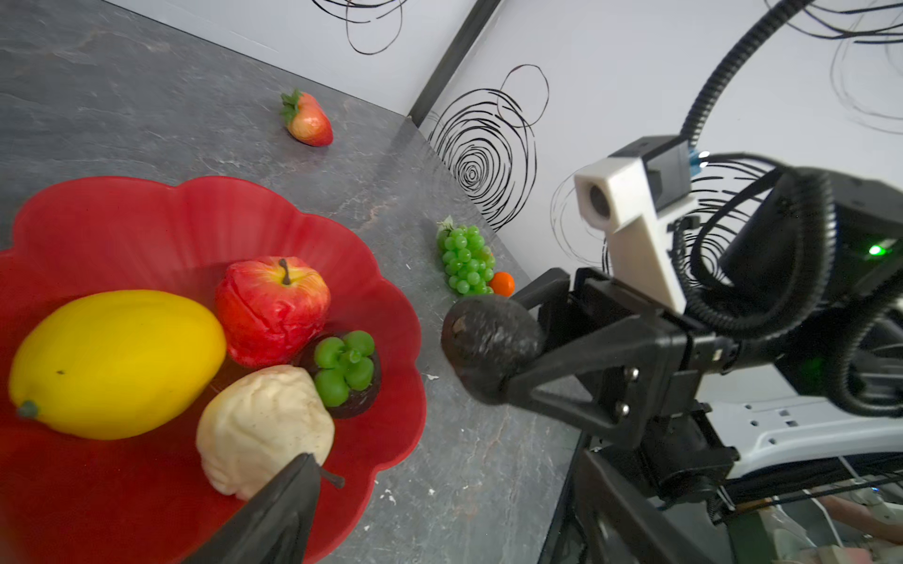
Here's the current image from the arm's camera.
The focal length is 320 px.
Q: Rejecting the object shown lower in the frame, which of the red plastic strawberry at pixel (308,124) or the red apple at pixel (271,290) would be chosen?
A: the red plastic strawberry
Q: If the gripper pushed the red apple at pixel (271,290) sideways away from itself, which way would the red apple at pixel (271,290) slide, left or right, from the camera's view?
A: left
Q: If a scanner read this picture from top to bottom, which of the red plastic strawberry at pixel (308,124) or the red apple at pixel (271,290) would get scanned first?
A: the red plastic strawberry
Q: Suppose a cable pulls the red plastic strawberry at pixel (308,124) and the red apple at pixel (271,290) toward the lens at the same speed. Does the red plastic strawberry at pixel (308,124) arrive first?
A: no
